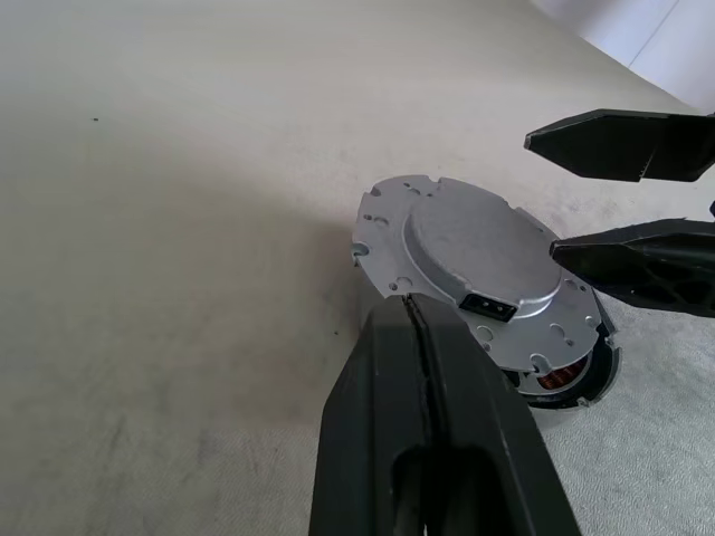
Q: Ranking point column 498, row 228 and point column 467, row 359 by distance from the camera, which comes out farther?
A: point column 498, row 228
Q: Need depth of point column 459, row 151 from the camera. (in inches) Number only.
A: 11.0
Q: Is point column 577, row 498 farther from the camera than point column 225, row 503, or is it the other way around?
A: point column 577, row 498
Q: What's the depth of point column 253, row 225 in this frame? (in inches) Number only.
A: 7.1
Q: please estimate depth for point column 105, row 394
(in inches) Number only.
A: 4.8
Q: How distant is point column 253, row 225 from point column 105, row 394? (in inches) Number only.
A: 3.3
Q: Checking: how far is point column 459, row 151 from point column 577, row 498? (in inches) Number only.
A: 8.1
